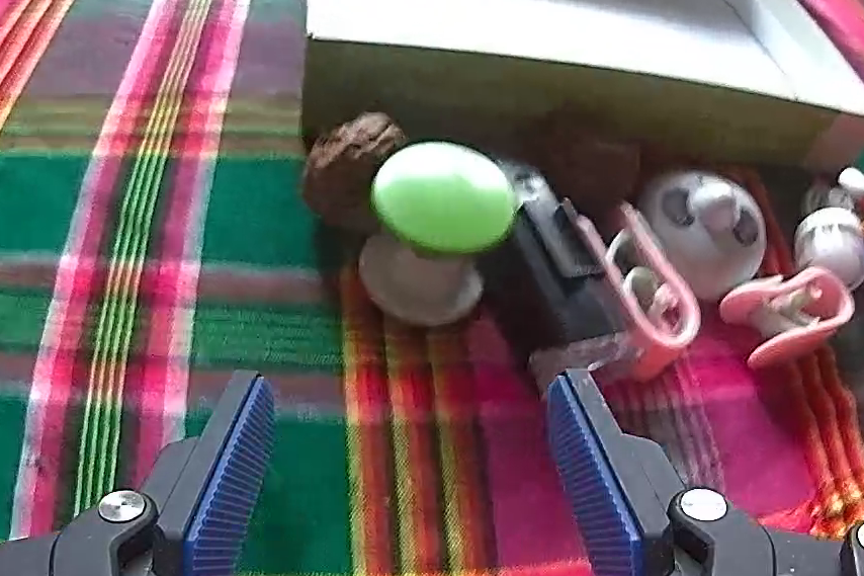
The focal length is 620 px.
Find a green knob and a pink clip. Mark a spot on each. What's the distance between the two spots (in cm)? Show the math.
Green knob: pixel (440, 196), depth: about 14.1 cm
Pink clip: pixel (800, 311), depth: about 16.5 cm
Offset in the image plane: about 11.9 cm
Depth offset = 16.5 - 14.1 = 2.4 cm
Distance = sqrt(offset in the image plane^2 + depth offset^2) = sqrt(11.9^2 + 2.4^2) = 12.1 cm
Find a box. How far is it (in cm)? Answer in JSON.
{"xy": [468, 9], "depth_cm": 24.6}
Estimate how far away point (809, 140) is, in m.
0.209
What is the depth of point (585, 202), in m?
0.175
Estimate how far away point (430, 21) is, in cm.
23.5
